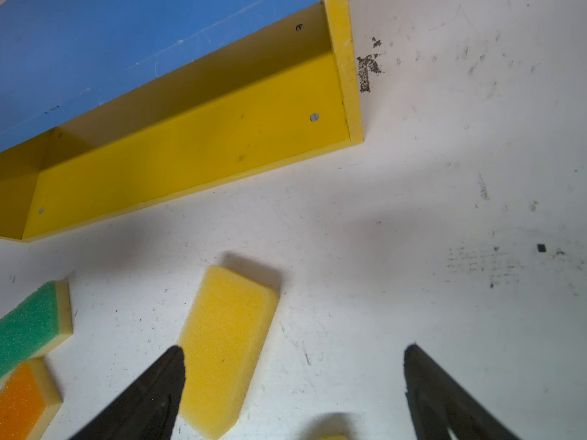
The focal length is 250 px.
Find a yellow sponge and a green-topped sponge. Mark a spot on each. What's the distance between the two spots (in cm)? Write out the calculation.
Yellow sponge: pixel (226, 327), depth ≈ 20.9 cm
Green-topped sponge: pixel (35, 327), depth ≈ 28.9 cm
Difference in the image plane ≈ 24.9 cm
Depth difference = 28.9 − 20.9 = 8.0 cm
Straight-line distance = √(difference in the image plane² + depth difference²) = √(24.9² + 8.0²) = 26.2 cm
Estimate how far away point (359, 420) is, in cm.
18.1
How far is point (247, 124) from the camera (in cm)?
28.3
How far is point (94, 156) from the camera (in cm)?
36.3
